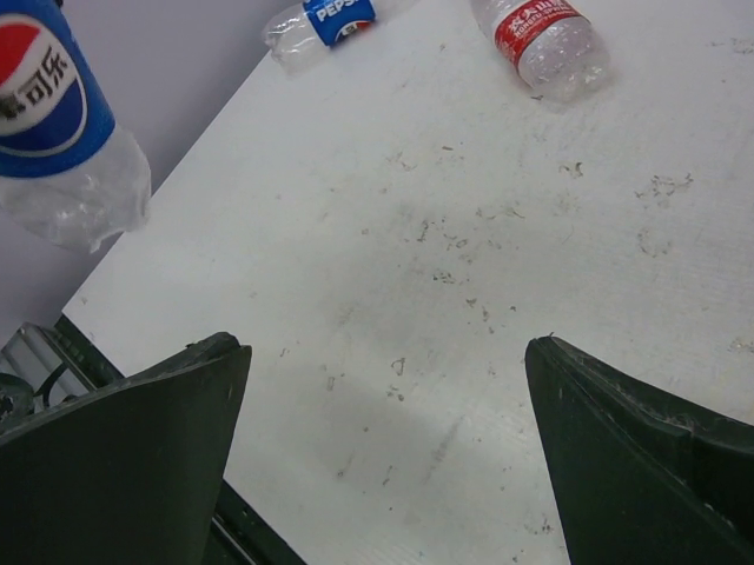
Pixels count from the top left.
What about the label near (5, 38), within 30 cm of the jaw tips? yes
